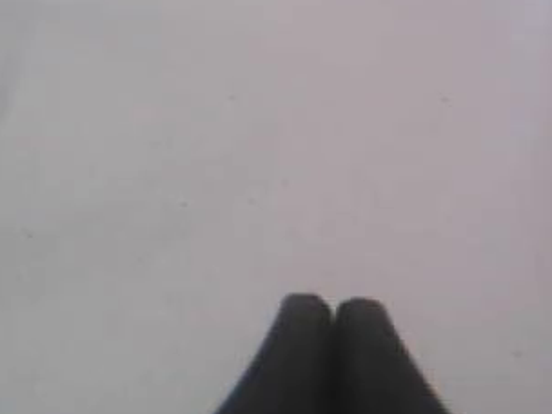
Farther one, point (118, 322) or point (487, 135)? Reply in plain English.
Answer: Looking at point (118, 322) and point (487, 135), the one further back is point (487, 135).
Farther one, point (360, 120) or point (178, 289)? Reply in plain English.
Answer: Looking at point (360, 120) and point (178, 289), the one further back is point (360, 120).
Farther one, point (374, 376) or point (62, 178)? Reply in plain English.
Answer: Looking at point (374, 376) and point (62, 178), the one further back is point (62, 178).
How far apart are point (57, 369) and point (118, 322) in real space, point to point? Reply in plain English.
Answer: The estimated distance from point (118, 322) to point (57, 369) is 2.6 centimeters.
If you measured straight from point (178, 289) to point (374, 376) with a ruler, what would you get? Reply in plain English.
Answer: Measured in 3D, the distance from point (178, 289) to point (374, 376) is 25.7 centimeters.
What's the distance to point (57, 369) from the camera position? Reply in plain English.
Answer: By my estimate, point (57, 369) is 32.0 centimeters from the camera.
